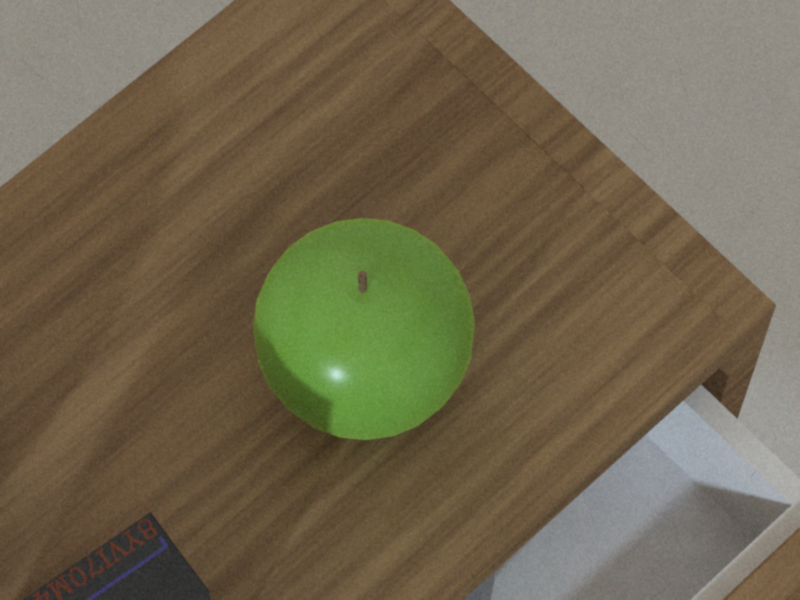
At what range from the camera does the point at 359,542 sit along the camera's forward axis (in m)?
0.79

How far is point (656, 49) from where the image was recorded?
2.16 m

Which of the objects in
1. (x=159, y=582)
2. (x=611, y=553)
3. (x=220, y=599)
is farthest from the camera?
(x=611, y=553)

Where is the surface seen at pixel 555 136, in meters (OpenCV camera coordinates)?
(0.049, -0.052, 0.837)

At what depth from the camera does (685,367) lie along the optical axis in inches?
31.76

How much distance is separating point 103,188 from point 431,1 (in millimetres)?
123

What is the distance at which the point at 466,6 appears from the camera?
2174mm

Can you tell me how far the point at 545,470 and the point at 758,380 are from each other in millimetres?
1274

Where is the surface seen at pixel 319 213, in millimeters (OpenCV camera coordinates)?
(-25, -27, 827)

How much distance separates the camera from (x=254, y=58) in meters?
0.85

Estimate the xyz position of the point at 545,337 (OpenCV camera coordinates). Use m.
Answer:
(0.045, 0.011, 0.810)

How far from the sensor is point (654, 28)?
2.17 m

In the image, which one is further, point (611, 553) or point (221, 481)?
point (611, 553)

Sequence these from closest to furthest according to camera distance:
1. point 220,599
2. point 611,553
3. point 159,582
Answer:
point 159,582, point 220,599, point 611,553

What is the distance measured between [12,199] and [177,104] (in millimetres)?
61

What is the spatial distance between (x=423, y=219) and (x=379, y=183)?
19 millimetres

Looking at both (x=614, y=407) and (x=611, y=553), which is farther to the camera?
(x=611, y=553)

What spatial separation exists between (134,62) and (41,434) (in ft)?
4.53

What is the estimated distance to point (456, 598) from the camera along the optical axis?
0.79 meters

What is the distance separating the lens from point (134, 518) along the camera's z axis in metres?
0.79

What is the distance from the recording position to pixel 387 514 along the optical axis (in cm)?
78.8

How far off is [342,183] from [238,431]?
88 millimetres
